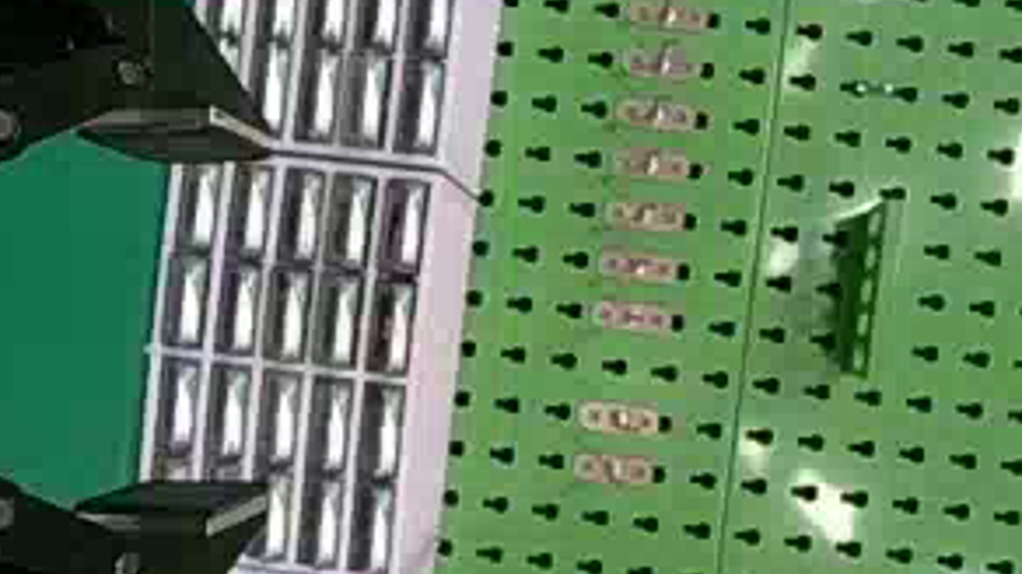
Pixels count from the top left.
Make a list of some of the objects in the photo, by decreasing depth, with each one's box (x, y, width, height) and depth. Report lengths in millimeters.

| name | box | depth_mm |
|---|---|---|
| silver metal block | [206, 368, 46, 94] | 601 |
| silver metal block | [256, 371, 48, 98] | 599 |
| silver metal block | [175, 164, 45, 88] | 597 |
| silver metal block | [217, 262, 45, 92] | 596 |
| silver metal block | [164, 256, 46, 90] | 595 |
| silver metal block | [228, 168, 45, 88] | 595 |
| silver metal block | [396, 60, 48, 94] | 594 |
| silver metal block | [276, 168, 50, 94] | 593 |
| silver metal block | [266, 270, 46, 94] | 591 |
| silver metal block | [343, 52, 49, 95] | 590 |
| silver metal block | [382, 182, 45, 91] | 588 |
| silver metal block | [315, 273, 45, 98] | 587 |
| silver metal block | [326, 178, 48, 92] | 586 |

